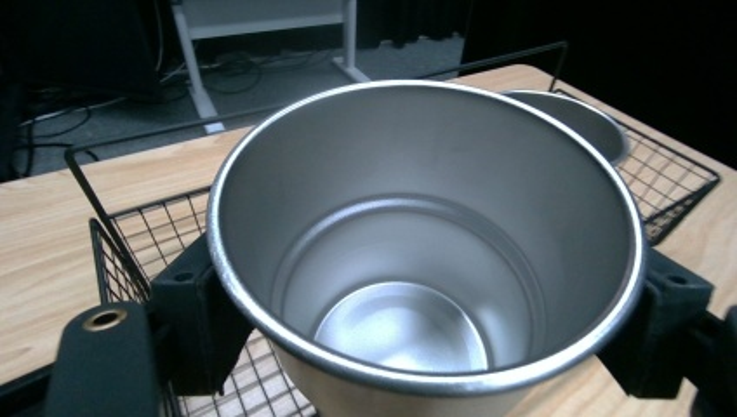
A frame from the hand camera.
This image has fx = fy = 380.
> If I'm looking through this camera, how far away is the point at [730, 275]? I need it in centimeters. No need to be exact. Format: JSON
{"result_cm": 30}
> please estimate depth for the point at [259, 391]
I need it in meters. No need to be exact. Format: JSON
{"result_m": 0.21}
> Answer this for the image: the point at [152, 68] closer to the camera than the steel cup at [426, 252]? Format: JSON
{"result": false}
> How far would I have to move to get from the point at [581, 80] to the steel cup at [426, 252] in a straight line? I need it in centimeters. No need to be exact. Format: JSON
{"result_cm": 100}
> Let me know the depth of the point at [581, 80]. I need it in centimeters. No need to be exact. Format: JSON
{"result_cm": 91}
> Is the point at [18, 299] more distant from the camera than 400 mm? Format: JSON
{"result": false}
